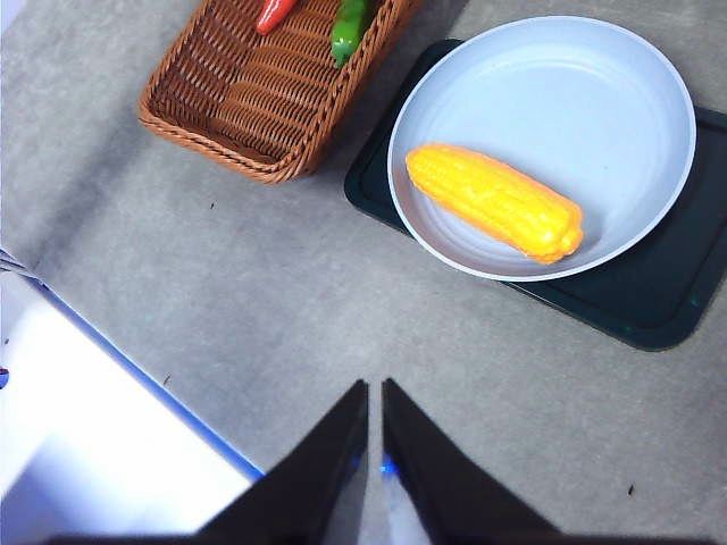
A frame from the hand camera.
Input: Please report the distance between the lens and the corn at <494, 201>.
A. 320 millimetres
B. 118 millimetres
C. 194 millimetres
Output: A
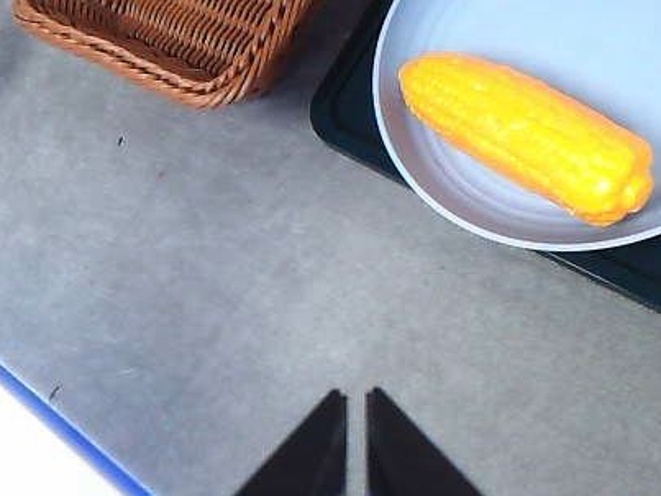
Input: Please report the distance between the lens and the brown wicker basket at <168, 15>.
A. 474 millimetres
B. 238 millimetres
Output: A
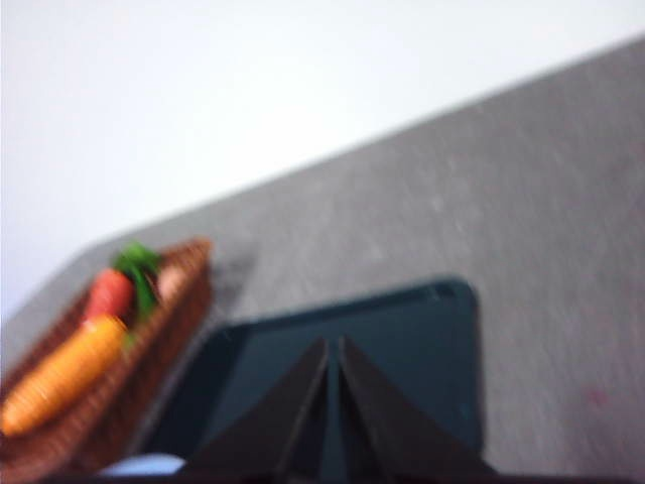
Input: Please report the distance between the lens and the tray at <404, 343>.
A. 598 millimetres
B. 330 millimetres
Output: B
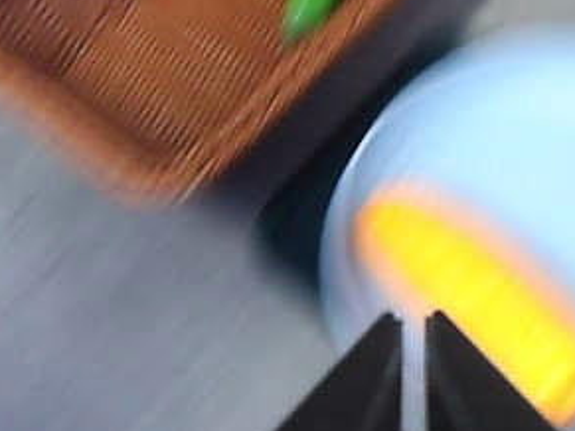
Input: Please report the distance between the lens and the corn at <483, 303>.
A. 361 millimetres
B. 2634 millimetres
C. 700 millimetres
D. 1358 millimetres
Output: A
